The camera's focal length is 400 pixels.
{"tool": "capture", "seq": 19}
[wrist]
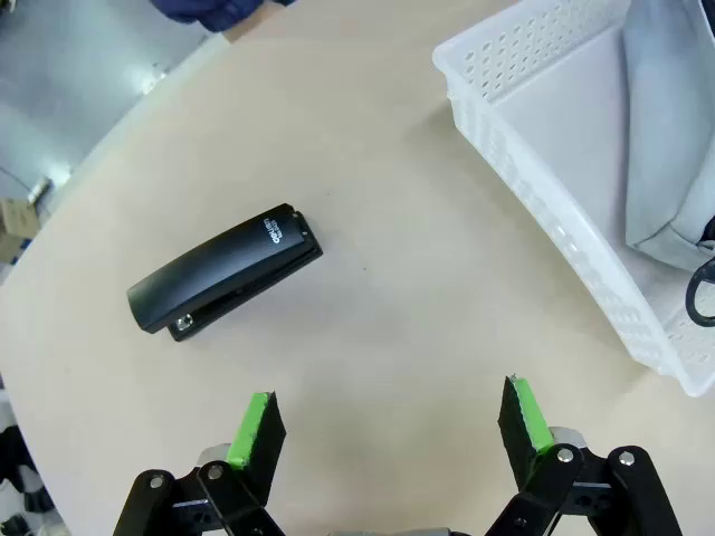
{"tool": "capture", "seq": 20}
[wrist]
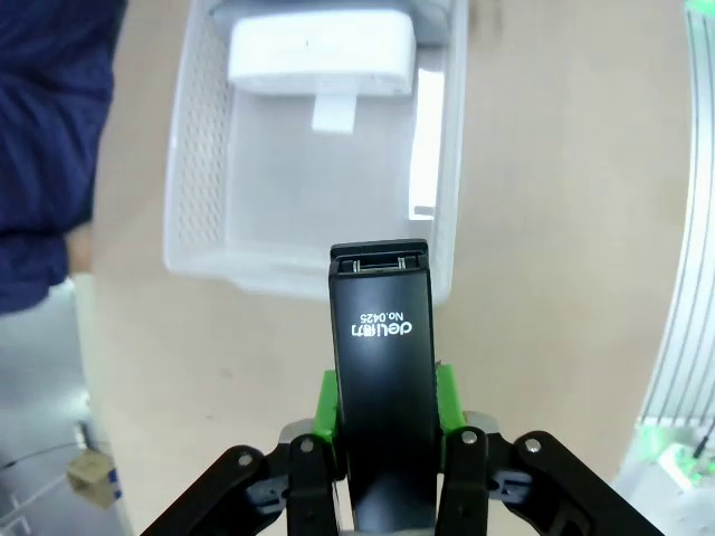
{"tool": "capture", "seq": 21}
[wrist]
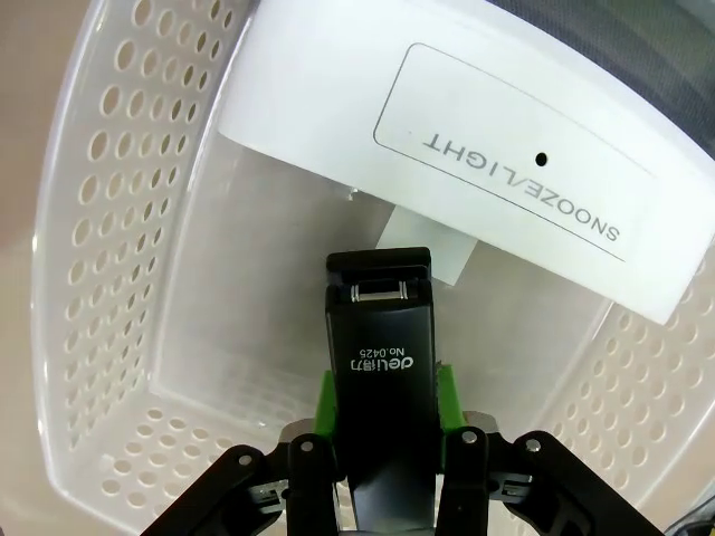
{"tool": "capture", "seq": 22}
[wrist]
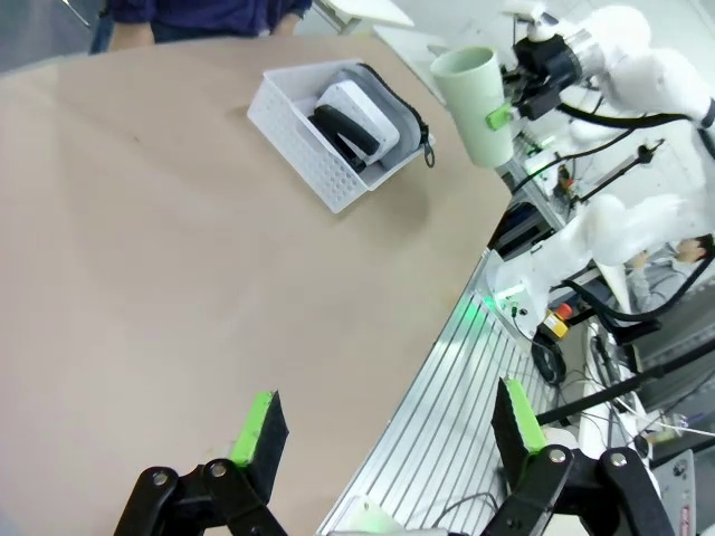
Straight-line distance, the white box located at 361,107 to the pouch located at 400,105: 0.076 m.
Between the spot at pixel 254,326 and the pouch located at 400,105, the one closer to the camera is the spot at pixel 254,326.
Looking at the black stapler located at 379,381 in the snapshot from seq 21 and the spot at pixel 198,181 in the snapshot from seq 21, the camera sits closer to the black stapler located at 379,381 in the snapshot from seq 21.
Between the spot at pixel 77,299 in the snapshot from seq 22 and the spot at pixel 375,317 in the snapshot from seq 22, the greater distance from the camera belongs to the spot at pixel 375,317 in the snapshot from seq 22.
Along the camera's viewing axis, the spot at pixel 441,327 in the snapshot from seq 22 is 0.585 m out.
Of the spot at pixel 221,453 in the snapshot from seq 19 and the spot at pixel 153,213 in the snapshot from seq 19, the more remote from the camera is the spot at pixel 153,213 in the snapshot from seq 19.
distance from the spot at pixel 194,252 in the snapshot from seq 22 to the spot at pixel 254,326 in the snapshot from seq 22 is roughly 0.097 m
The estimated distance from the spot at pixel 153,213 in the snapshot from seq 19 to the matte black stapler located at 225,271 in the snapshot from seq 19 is 0.118 m.
